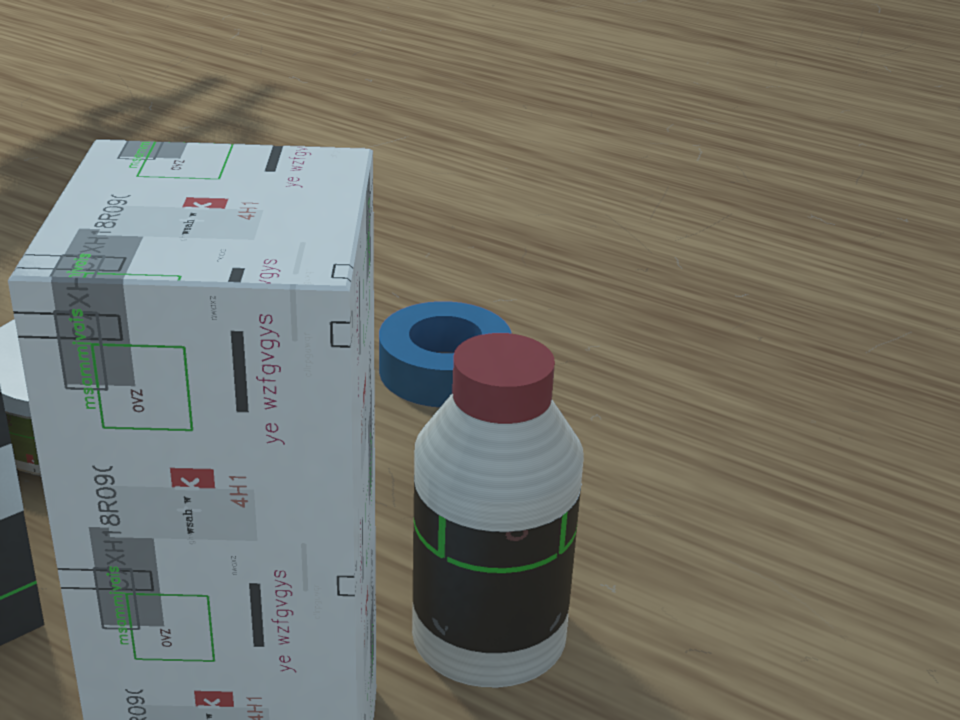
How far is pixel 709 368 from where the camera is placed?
0.596 meters

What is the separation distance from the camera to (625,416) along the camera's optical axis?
1.841 feet

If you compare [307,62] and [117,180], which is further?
[307,62]

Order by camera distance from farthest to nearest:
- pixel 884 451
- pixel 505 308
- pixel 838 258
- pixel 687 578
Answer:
pixel 838 258
pixel 505 308
pixel 884 451
pixel 687 578

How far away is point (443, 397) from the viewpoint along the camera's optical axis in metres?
0.559

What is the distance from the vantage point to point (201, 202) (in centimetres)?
29.6

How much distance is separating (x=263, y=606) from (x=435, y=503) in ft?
0.315

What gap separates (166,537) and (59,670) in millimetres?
154

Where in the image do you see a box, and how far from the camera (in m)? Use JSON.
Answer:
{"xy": [209, 427], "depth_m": 0.283}

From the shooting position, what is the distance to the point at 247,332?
0.271 metres

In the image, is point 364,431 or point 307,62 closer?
point 364,431

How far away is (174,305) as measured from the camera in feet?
0.877

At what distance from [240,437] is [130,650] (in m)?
0.070

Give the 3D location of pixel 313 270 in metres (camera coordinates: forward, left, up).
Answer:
(0.271, 0.034, 0.018)

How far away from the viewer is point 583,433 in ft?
1.803

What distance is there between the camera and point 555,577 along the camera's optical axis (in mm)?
413

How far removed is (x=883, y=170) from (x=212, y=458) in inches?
23.75

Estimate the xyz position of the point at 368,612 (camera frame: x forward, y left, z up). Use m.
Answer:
(0.367, 0.031, -0.070)
